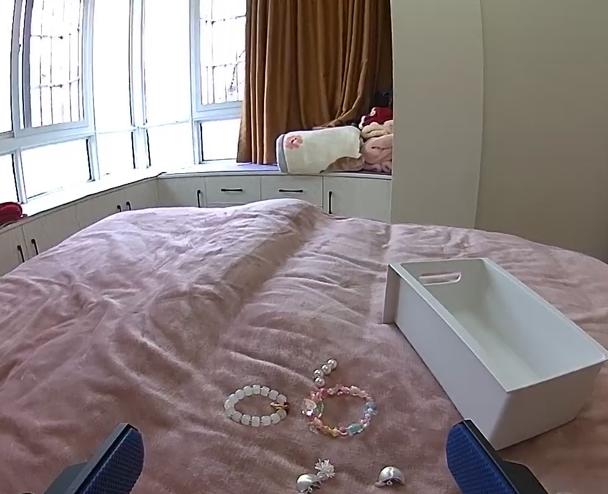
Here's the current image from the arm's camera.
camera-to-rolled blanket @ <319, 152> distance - 192.1 centimetres
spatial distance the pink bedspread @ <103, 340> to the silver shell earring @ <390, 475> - 39.7 centimetres
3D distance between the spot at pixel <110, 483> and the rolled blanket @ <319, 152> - 193.5 centimetres
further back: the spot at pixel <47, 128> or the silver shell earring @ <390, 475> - the spot at pixel <47, 128>
